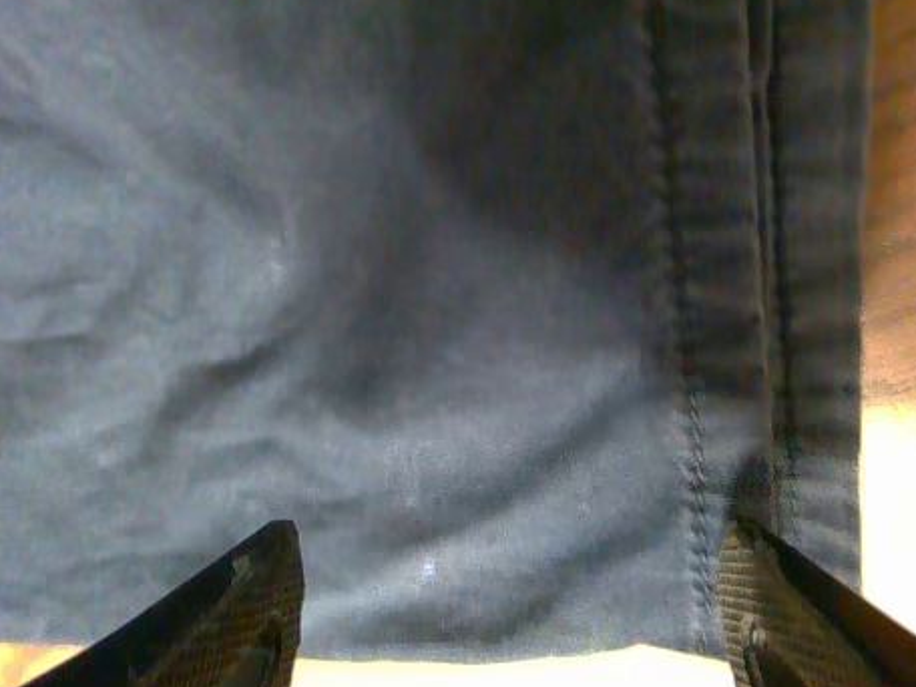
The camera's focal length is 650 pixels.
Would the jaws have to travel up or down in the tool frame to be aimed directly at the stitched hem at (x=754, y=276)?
up
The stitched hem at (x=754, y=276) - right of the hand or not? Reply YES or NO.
YES
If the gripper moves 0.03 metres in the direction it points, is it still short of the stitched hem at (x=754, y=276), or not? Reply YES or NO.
NO
